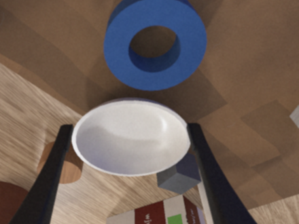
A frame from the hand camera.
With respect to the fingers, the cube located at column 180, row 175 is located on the right.
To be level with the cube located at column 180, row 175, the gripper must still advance 11 millimeters.
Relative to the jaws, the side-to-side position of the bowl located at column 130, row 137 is 2 millimeters right.
